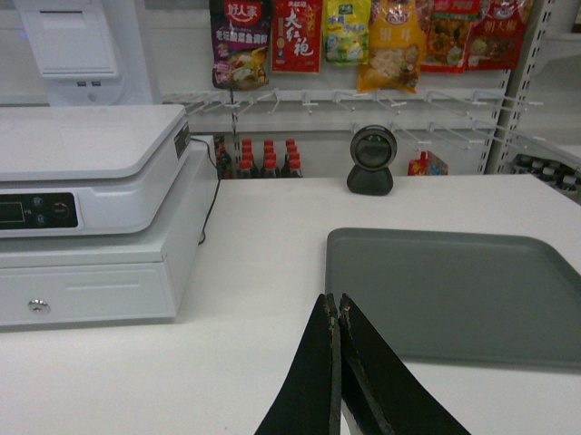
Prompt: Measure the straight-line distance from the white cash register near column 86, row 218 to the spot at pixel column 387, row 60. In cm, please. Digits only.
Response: 97.2

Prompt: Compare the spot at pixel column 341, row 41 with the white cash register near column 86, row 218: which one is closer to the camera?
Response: white cash register near column 86, row 218

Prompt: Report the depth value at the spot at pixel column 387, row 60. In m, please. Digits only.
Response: 1.070

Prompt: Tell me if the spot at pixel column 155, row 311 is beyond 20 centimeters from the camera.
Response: Yes.

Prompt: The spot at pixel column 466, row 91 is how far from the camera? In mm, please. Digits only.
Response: 1166

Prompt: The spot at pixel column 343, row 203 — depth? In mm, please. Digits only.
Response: 711

